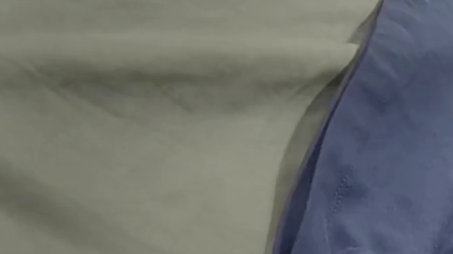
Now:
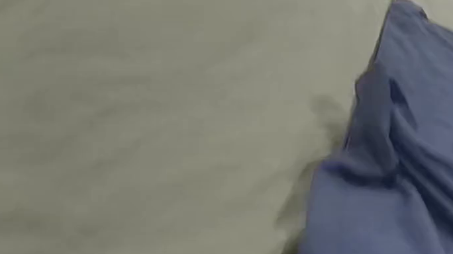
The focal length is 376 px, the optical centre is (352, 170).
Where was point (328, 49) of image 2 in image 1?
out of view
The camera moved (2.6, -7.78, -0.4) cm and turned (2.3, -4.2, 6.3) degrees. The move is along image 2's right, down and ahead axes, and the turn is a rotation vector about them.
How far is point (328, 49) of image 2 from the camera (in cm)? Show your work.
Match in image 1: out of view, so can't triangulate
Depth by eye ≈ 27.3 cm
